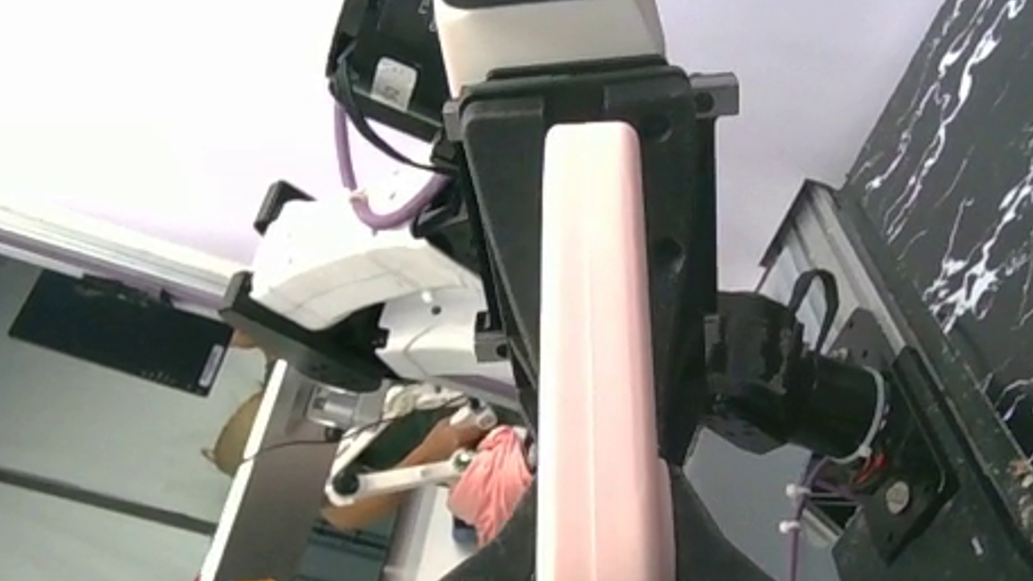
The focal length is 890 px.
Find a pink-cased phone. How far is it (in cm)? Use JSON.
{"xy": [604, 493], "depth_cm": 8.8}
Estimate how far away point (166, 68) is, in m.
0.744
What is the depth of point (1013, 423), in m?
0.450
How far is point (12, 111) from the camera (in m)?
0.761
